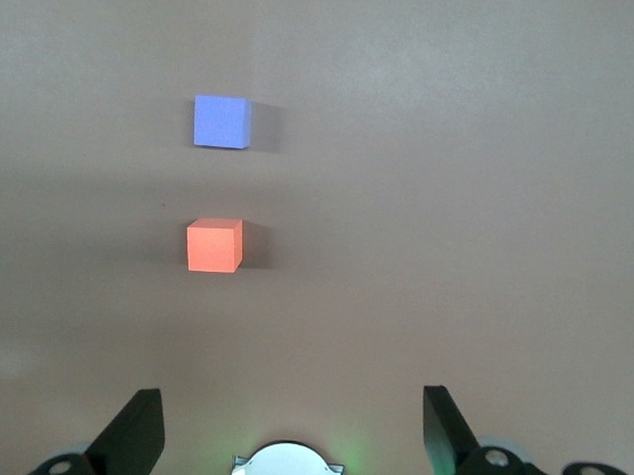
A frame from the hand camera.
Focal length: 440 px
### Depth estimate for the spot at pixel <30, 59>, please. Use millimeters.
583 millimeters

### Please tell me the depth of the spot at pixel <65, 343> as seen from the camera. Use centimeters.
69.6 centimeters

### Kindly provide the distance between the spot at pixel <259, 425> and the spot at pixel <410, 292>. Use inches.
13.1 inches

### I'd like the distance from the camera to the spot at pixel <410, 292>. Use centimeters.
66.0 centimeters

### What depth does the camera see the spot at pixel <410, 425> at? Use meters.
0.723 meters

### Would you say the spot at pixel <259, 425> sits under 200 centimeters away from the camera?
yes

